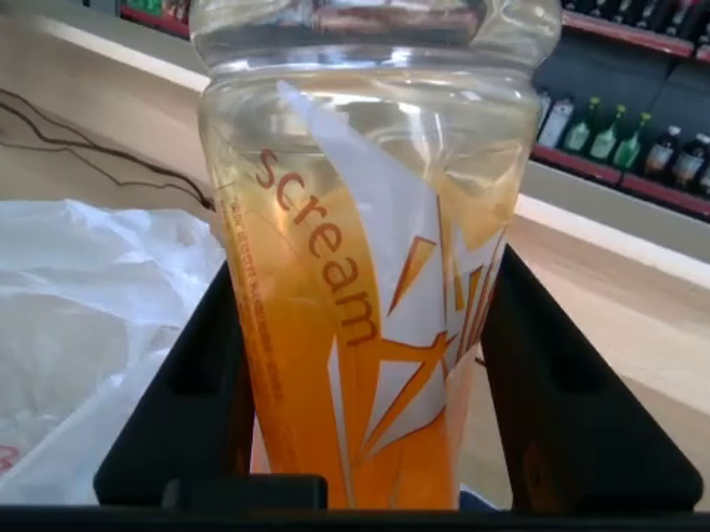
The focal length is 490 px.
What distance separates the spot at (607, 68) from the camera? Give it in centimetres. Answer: about 166 cm
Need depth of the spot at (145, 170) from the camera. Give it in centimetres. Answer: about 62 cm
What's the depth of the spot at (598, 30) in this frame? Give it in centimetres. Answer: about 153 cm
